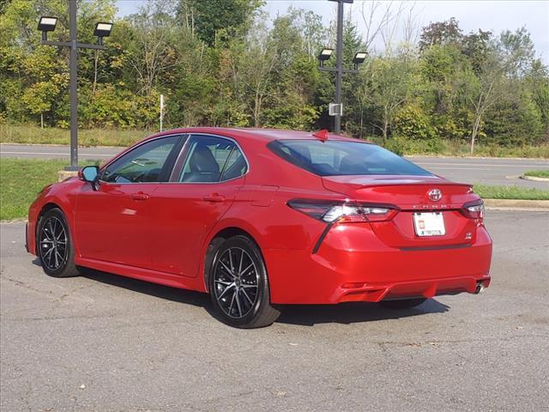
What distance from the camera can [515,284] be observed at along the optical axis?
7480 millimetres

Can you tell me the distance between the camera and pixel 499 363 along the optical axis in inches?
184

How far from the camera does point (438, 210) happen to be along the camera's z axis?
5.28m

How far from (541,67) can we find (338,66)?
145ft

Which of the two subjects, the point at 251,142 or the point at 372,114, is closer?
the point at 251,142

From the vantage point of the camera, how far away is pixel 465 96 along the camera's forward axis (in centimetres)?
5506

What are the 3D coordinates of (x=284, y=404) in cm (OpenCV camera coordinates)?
(5, 110, 389)

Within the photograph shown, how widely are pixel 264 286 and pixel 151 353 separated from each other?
964 mm

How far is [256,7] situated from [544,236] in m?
62.0

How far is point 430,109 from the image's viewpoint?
55.9 meters

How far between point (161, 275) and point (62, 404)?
2309 mm

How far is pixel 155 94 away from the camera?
168 ft

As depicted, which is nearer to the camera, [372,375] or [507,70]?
[372,375]

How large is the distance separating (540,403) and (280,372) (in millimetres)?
1548

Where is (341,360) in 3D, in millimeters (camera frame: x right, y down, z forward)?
(452, 1034, 4719)

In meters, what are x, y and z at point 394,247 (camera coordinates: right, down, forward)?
(0.86, 0.30, 5.03)

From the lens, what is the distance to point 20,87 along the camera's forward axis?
49375 mm

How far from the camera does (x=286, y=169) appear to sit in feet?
17.7

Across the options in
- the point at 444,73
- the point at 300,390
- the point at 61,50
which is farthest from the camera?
the point at 444,73

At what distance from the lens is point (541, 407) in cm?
388

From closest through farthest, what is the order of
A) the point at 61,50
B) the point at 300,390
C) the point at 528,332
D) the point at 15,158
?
the point at 300,390, the point at 528,332, the point at 15,158, the point at 61,50

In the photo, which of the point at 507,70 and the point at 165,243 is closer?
the point at 165,243

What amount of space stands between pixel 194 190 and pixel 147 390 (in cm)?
218
